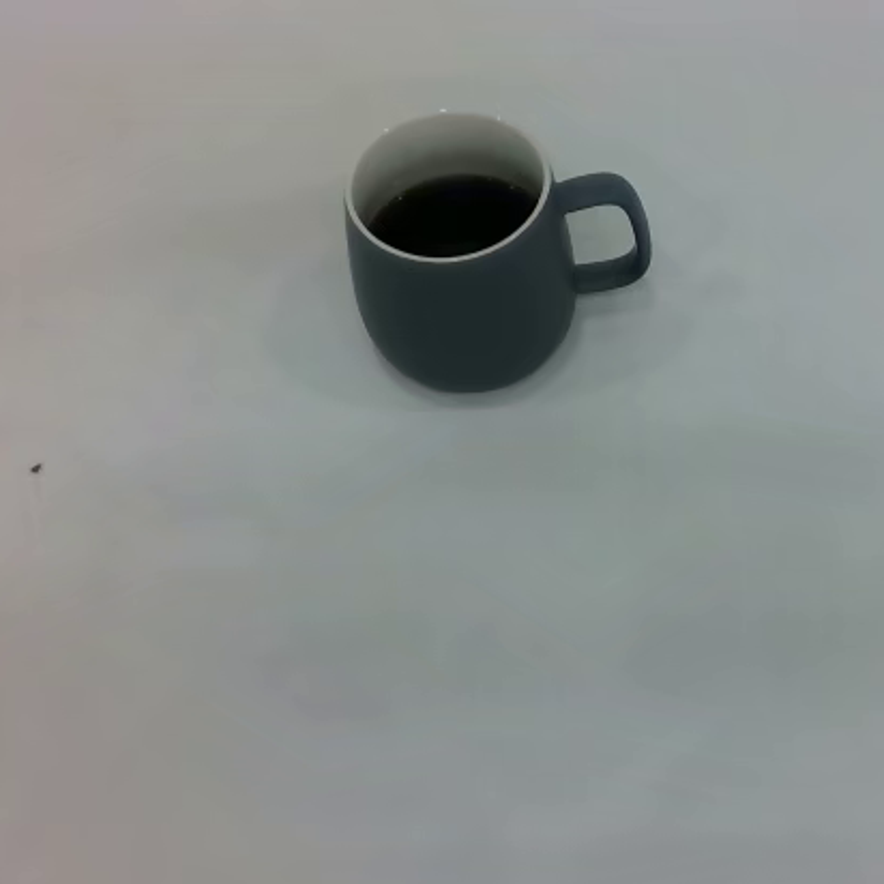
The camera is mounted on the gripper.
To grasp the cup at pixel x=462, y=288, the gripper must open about 10cm.
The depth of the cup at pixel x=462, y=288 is 52cm.
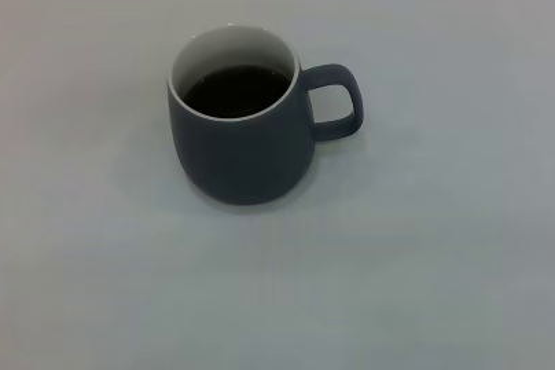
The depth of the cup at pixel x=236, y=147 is 52cm.
